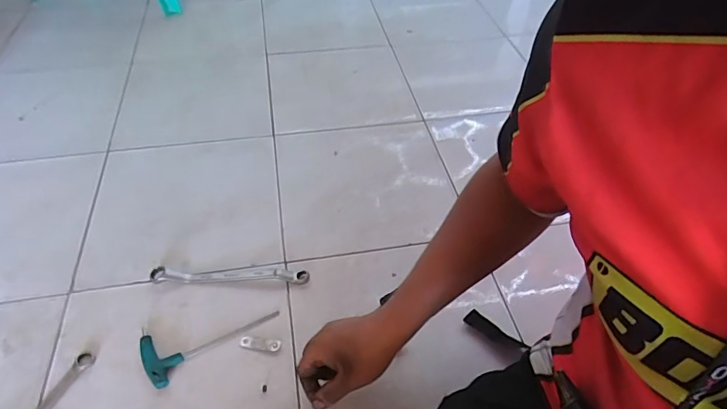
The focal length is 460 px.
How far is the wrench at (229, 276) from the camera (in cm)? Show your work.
Edge pixels: (150, 274), (310, 277)
Actual size across the line of sight ≈ 23.3 cm
Apparent size = √((310 − 150)² + (277 − 274)²) = 160 px
Distance = focal length × actual size ÷ apparent size = 460 × 23.3 ÷ 160 = 67.0 cm
